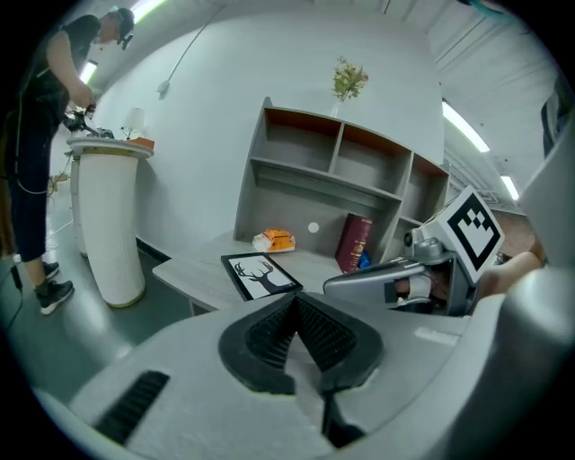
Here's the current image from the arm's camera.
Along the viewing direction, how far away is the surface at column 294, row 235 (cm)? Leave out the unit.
63.8

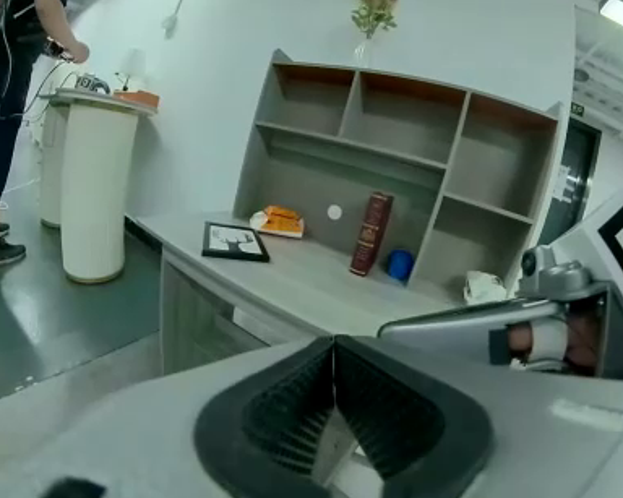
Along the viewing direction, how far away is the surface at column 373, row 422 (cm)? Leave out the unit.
8.3

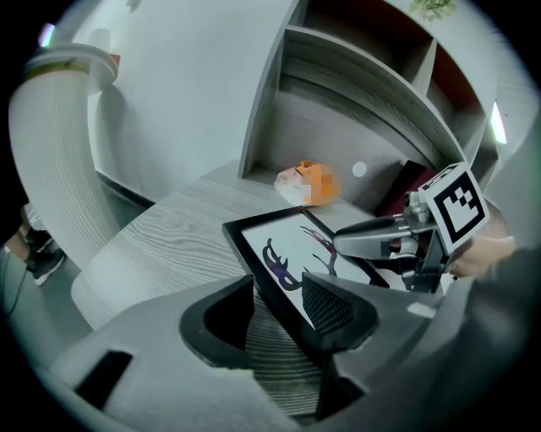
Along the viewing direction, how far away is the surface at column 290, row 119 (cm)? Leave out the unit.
29.8

